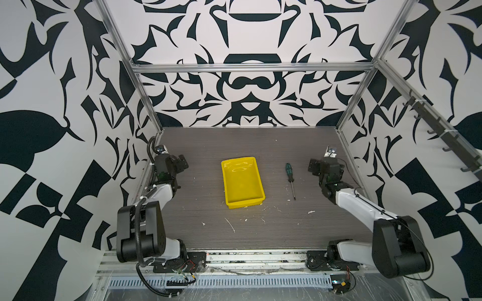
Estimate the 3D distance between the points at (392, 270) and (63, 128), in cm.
96.9
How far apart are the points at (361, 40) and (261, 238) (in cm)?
100.3
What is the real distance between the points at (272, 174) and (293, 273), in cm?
44.4
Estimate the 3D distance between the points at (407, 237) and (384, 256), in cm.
8.4
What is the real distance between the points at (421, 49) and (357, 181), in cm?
63.7
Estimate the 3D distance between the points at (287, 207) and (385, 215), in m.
0.47
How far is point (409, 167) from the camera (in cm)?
76.8
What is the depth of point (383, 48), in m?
0.87
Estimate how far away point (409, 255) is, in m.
0.43
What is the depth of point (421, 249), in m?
0.43
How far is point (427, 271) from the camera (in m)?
0.42
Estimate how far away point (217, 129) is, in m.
1.26
